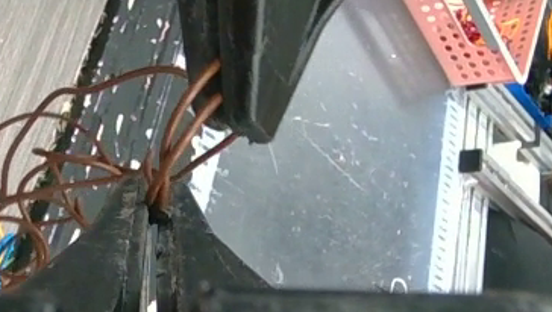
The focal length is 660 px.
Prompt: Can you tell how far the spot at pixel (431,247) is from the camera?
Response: The spot at pixel (431,247) sits about 76.0 centimetres away.

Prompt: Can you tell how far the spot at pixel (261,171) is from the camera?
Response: The spot at pixel (261,171) sits about 55.3 centimetres away.

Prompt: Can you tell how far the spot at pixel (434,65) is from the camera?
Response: The spot at pixel (434,65) sits about 82.0 centimetres away.

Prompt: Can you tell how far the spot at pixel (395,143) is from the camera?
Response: The spot at pixel (395,143) sits about 72.5 centimetres away.

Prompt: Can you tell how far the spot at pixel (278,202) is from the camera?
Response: The spot at pixel (278,202) sits about 56.5 centimetres away.

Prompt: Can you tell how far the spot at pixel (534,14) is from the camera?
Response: The spot at pixel (534,14) sits about 84.9 centimetres away.

